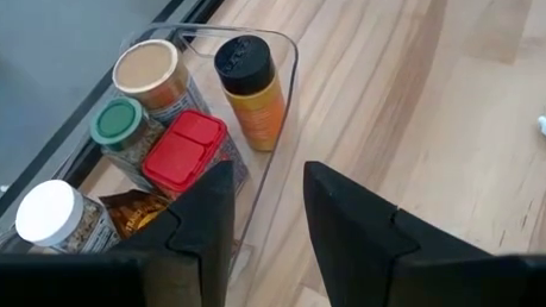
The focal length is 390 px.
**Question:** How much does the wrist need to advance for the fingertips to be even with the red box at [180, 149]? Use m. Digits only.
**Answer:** 0.173

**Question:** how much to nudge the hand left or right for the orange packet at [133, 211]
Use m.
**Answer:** left: 0.092

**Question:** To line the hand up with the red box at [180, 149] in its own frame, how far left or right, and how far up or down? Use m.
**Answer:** left: 0.054, down: 0.072

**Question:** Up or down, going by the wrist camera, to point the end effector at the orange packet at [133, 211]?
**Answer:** down

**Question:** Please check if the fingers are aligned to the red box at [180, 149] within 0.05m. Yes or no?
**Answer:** no

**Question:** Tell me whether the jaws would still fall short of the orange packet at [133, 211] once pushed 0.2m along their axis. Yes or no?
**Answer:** no

